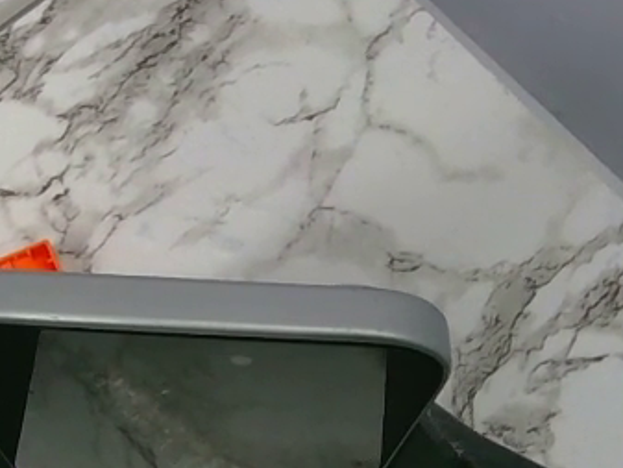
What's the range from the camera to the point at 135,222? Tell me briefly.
Around 27 centimetres.
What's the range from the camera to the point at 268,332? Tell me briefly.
Around 9 centimetres.
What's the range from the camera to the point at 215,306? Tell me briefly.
Around 9 centimetres.
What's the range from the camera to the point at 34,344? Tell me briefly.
Around 9 centimetres.
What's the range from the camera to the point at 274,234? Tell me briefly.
Around 28 centimetres.
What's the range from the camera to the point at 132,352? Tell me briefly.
Around 9 centimetres.
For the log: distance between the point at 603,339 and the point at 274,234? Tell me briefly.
Somewhere around 13 centimetres.
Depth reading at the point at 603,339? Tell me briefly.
I'd say 28 centimetres.
